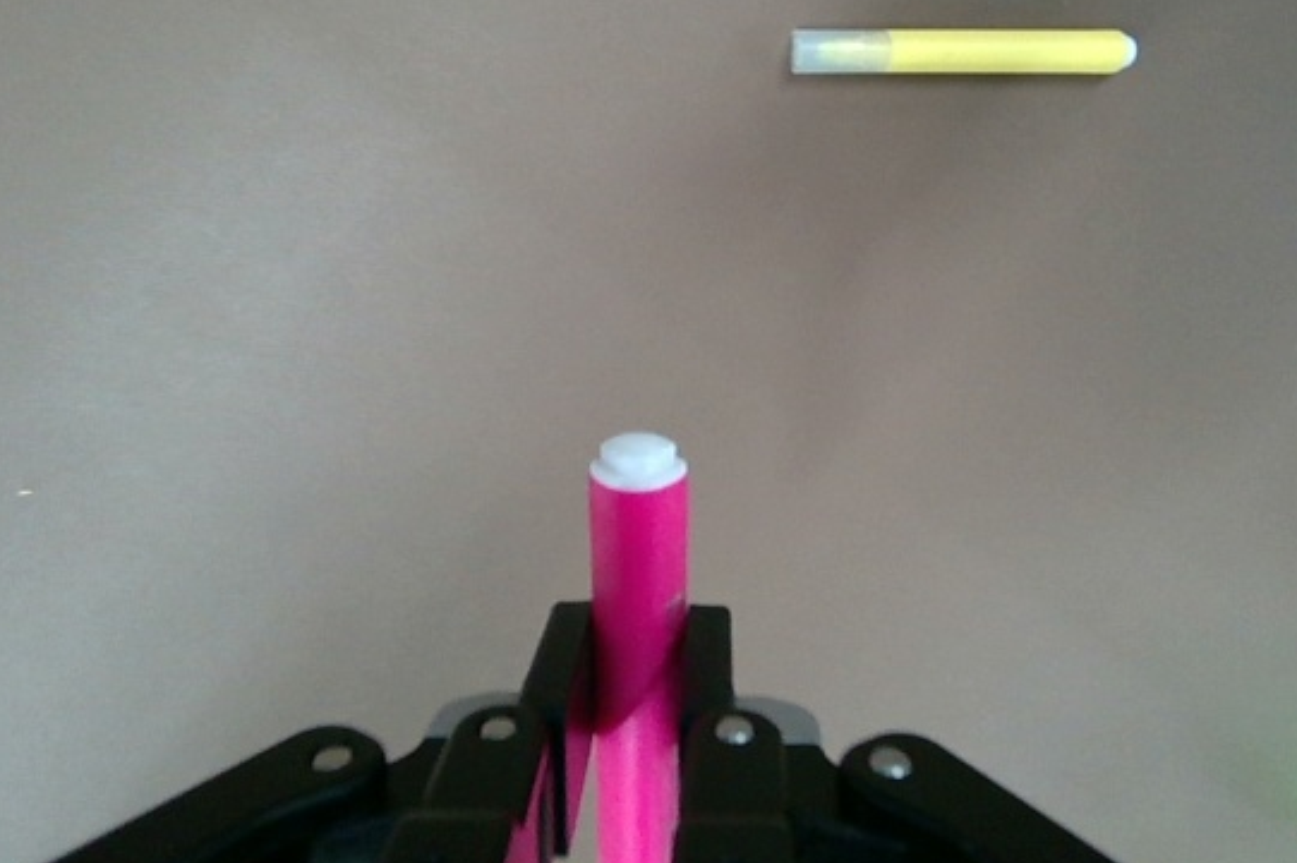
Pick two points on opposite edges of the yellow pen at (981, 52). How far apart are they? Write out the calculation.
Physical span ≈ 13.9 cm
Edge pixels: (789, 52), (1137, 52)
Span in the image = 1137 - 789 = 348 px
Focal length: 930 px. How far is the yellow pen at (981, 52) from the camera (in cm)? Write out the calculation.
Distance from the camera = focal length * physical span / span in the image = 930 * 13.9 / 348 = 37.1 cm
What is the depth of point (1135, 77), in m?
0.370
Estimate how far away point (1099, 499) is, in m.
0.432
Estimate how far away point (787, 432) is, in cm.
40.1
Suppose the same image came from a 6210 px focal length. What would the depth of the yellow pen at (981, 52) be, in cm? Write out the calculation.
Distance from the camera = focal length * physical span / span in the image = 6210 * 13.9 / 348 = 248.0 cm
